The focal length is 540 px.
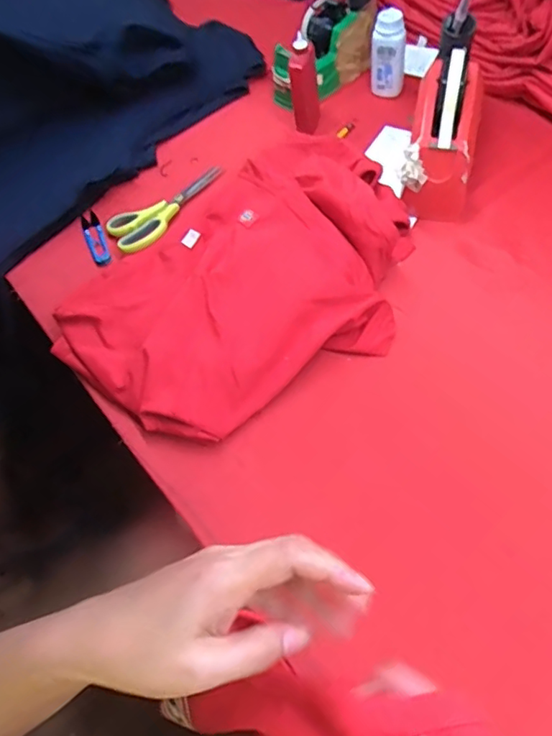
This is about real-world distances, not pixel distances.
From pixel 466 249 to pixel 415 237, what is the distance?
0.196ft

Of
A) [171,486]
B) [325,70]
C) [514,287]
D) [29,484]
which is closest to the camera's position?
[171,486]

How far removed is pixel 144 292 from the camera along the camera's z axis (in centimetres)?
61.5

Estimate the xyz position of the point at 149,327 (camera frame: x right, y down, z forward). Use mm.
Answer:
(-134, -43, 577)

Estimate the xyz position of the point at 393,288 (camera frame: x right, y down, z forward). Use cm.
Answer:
(12.9, -8.7, 59.2)

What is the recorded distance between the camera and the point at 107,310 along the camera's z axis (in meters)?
0.607

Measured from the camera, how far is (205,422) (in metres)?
0.518

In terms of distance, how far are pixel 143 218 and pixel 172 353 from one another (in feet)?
0.785

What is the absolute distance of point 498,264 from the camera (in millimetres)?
610

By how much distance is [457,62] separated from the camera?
1.990 ft

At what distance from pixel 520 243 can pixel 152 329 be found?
1.407 ft

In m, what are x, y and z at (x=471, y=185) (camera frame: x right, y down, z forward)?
(0.239, -0.223, 0.659)

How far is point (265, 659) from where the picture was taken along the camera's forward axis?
0.260 meters

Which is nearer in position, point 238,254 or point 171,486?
point 171,486

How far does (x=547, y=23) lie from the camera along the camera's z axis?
2.127 feet

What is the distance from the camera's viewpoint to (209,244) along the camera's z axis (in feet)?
2.062

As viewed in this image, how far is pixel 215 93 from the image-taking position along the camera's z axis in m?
0.841

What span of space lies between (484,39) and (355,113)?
0.191 meters

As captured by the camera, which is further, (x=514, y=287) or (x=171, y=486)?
(x=514, y=287)

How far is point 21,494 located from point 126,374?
1.062m

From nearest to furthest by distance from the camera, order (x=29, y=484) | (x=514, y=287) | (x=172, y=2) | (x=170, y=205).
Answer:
(x=514, y=287), (x=170, y=205), (x=172, y=2), (x=29, y=484)

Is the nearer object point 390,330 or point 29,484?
point 390,330

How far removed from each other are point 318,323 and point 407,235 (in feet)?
0.575
